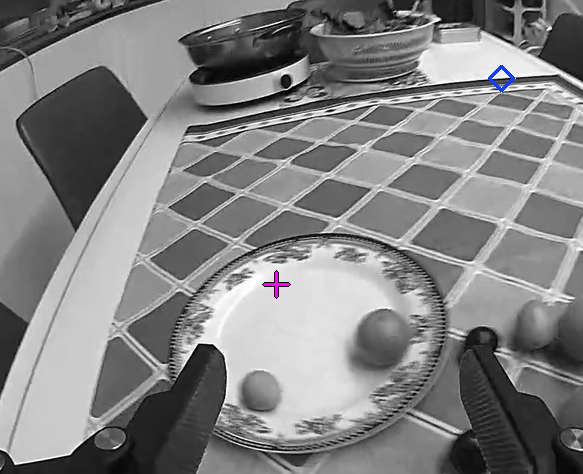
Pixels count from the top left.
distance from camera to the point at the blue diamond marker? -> 29.4 inches
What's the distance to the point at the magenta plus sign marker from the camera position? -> 15.5 inches
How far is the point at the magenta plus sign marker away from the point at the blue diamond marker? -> 25.5 inches
